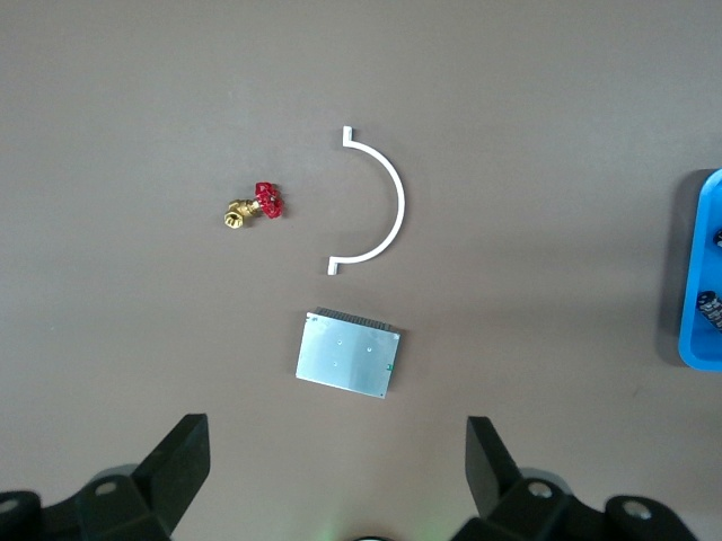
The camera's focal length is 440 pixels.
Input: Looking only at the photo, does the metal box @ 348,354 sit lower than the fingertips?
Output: no
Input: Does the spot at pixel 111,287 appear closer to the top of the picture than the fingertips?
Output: yes
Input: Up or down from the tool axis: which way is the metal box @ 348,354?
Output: down
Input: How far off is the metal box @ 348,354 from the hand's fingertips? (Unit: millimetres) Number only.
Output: 444
